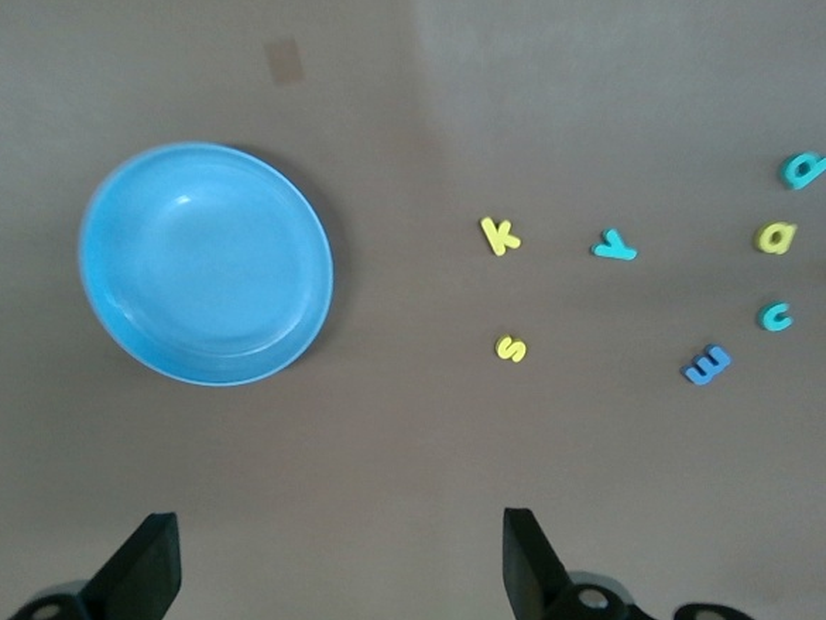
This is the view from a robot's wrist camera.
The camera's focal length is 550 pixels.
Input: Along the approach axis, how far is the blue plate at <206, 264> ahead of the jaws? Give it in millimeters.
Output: Estimated 292 millimeters.
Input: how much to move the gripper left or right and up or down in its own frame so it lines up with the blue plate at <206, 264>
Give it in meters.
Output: You'd move 0.131 meters left and 0.077 meters up.
